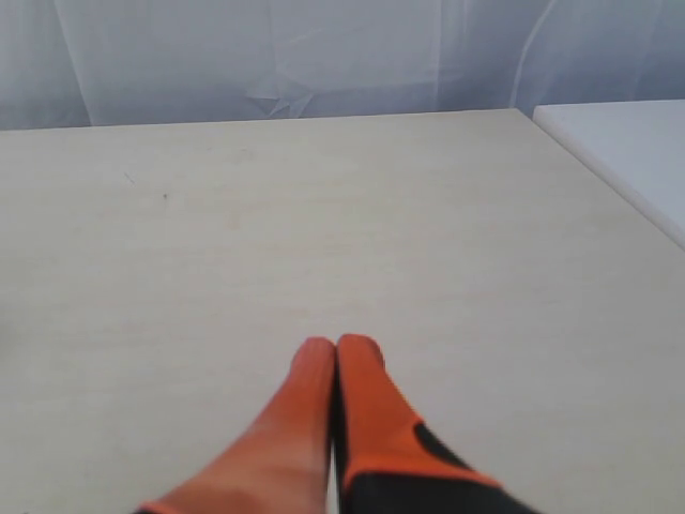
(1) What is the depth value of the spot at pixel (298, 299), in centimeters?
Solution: 37.9
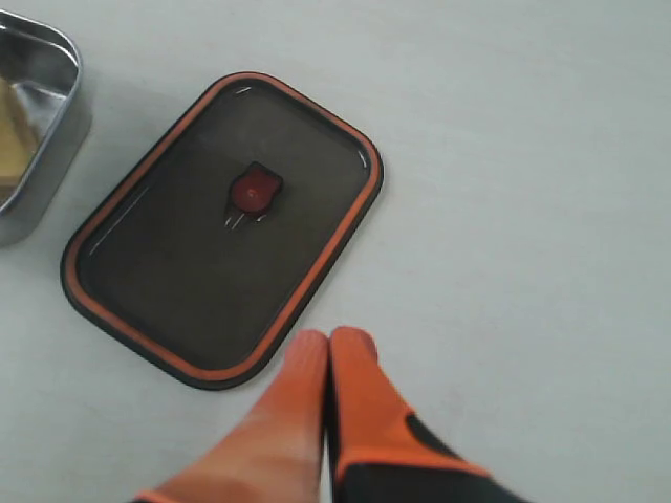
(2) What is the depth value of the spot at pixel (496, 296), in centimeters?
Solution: 38.3
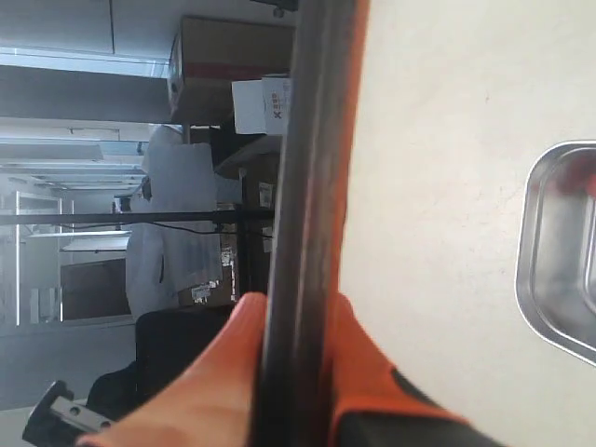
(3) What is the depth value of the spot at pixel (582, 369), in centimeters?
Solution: 38.6
